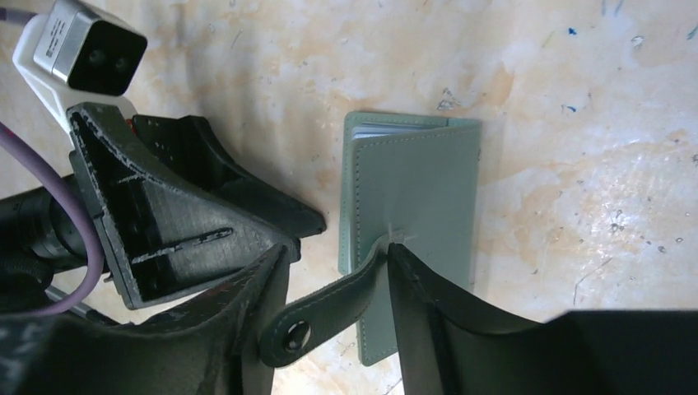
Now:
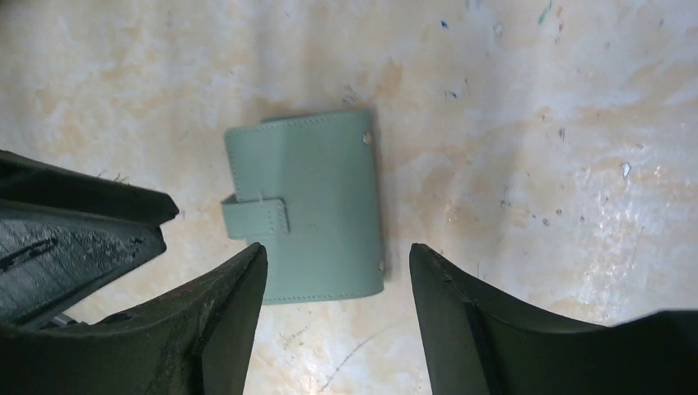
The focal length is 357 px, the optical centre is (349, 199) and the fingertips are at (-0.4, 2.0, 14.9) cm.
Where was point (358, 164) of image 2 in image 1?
[467, 180]
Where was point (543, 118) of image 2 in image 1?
[677, 142]
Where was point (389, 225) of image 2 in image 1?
[480, 239]
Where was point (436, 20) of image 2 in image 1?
[563, 27]
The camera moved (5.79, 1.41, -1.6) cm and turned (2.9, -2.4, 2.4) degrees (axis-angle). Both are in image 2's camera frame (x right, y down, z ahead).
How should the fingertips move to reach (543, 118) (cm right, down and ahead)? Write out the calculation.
Same point in image 1: (677, 142)
Lens distortion: small
Without the rotation = (677, 142) rotated by (-2.9, 2.4, -2.4) degrees = (700, 144)
Shift in x = 700 - 543 = 157 px
Pixels from centre = 700 - 349 = 351 px
Depth = (focal length * move right - pixels from centre * move ahead) / shift = (357 * 5.79 - 351 * (-1.6)) / 157 = (2067.03 - (-561.6)) / 157 = 2628.63 / 157 = 16.7 cm
Right of the camera = (x - centre x) * depth / focal length = (543 - 349) * 16.7 / 357 = 9.1 cm
Down from the camera = (y - centre y) * depth / focal length = (118 - 199) * 16.7 / 357 = -3.8 cm
From the fingertips = (right, down, depth) - fingertips = (9.1, -3.8, 16.7) - (-0.4, 2.0, 14.9) = (9.5, -5.8, 1.8) cm
Is that point where the fingertips would close? no
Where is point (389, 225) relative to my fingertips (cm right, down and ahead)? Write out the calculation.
Same point in image 1: (480, 239)
Lens distortion: small
Without the rotation = (480, 239) rotated by (-2.9, 2.4, -2.4) degrees = (500, 252)
Shift in x = 500 - 389 = 111 px
Pixels from centre = 500 - 349 = 151 px
Depth = (focal length * move right - pixels from centre * move ahead) / shift = (357 * 5.79 - 151 * (-1.6)) / 111 = (2067.03 - (-241.6)) / 111 = 2308.63 / 111 = 20.8 cm
Right of the camera = (x - centre x) * depth / focal length = (389 - 349) * 20.8 / 357 = 2.3 cm
Down from the camera = (y - centre y) * depth / focal length = (225 - 199) * 20.8 / 357 = 1.5 cm
From the fingertips = (right, down, depth) - fingertips = (2.3, 1.5, 20.8) - (-0.4, 2.0, 14.9) = (2.7, -0.5, 5.9) cm
Is that point where the fingertips would close? no
